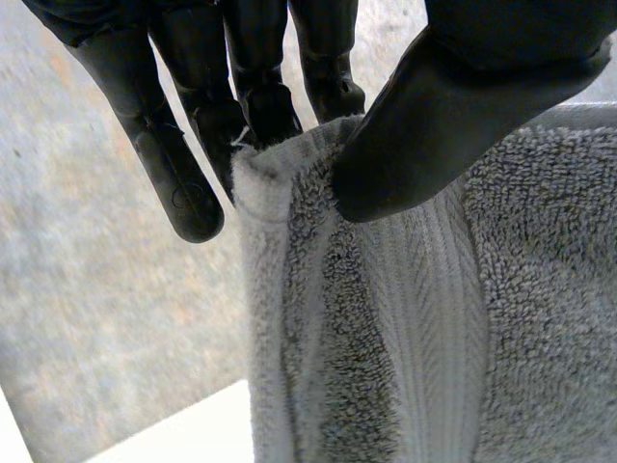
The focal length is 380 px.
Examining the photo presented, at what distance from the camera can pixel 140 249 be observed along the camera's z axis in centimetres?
60.5

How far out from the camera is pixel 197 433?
0.448 metres

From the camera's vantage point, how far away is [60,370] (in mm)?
558

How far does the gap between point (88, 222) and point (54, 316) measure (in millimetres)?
148

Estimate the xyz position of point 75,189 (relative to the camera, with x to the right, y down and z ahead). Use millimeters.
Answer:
(-355, -69, 570)

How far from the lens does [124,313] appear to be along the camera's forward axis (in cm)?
59.4

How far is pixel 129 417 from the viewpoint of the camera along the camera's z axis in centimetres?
58.2

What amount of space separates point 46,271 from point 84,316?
8.6 centimetres

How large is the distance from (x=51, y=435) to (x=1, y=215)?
328 mm

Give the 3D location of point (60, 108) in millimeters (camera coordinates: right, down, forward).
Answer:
(-375, -190, 564)

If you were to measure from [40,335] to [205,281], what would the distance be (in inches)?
9.74

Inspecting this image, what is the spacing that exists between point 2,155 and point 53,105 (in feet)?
0.331

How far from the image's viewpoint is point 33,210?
549mm

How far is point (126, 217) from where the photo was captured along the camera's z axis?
59.8 centimetres

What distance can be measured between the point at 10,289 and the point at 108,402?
8.66 inches

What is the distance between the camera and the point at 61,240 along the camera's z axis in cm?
56.2

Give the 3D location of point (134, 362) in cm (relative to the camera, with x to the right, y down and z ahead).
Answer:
(-27.8, 20.3, 59.7)

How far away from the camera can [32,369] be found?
54.4 cm
